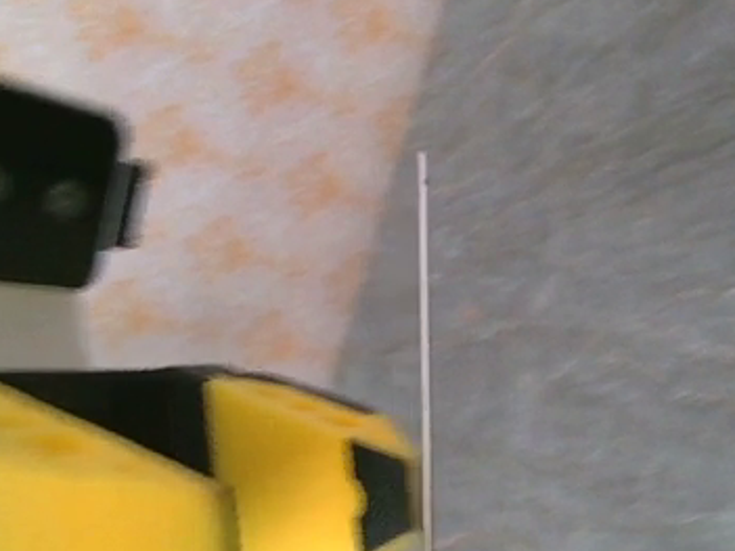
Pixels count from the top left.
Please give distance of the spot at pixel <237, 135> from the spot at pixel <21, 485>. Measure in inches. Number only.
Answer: 23.0
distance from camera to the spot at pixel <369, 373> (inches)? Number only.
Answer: 23.6
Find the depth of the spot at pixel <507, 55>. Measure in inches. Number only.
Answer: 20.6
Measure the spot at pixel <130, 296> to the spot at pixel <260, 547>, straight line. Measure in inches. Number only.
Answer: 20.7
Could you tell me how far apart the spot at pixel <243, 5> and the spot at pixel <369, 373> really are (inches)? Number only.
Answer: 11.8
